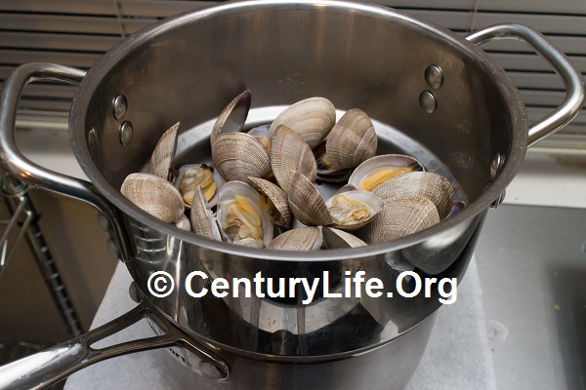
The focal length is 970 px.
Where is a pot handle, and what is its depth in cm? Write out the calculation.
Position in the image: (558, 66)
Endpoints: (508, 24), (571, 119)
Apparent span = sqrt((571 - 508)^2 + (119 - 24)^2) = 114 px
True span ≈ 5.9 cm
Distance = focal length * true span / apparent span = 970 * 5.9 / 114 = 50.2 cm
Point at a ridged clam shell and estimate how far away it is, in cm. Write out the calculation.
Position in the image: (422, 188)
Endpoints: (374, 188), (453, 194)
Apparent span = sqrt((453 - 374)^2 + (194 - 188)^2) = 79 px
True span ≈ 4.2 cm
Distance = focal length * true span / apparent span = 970 * 4.2 / 79 = 51.6 cm
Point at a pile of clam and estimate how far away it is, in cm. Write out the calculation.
Position in the image: (285, 181)
Endpoints: (127, 178), (452, 190)
Apparent span = sqrt((452 - 127)^2 + (190 - 178)^2) = 325 px
True span ≈ 17.8 cm
Distance = focal length * true span / apparent span = 970 * 17.8 / 325 = 53.1 cm
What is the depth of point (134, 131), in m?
0.548
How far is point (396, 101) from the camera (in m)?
0.587
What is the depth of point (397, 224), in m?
0.499
